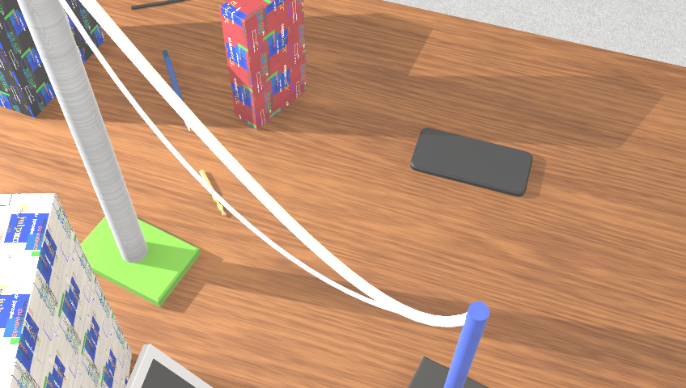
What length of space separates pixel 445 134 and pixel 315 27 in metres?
0.263

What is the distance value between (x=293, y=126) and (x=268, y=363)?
321 millimetres

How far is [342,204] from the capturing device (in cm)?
91.1

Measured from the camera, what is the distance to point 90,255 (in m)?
0.848

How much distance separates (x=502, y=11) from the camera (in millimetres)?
2218

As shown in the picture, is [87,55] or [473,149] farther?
[87,55]

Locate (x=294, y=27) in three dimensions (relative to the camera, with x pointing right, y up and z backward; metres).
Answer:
(-0.058, 0.197, -0.914)

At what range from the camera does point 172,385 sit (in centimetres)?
63.7

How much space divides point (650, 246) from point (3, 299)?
68.2 centimetres

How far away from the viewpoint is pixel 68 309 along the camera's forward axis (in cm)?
59.8

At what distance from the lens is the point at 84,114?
653 millimetres

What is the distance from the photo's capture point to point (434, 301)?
83.7cm

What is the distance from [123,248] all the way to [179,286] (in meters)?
0.073

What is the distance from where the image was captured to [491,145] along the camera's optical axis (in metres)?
0.958

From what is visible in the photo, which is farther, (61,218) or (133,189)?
(133,189)

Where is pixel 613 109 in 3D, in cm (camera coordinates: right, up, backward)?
(35.1, 11.0, -100.7)

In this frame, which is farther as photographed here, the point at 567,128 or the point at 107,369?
the point at 567,128
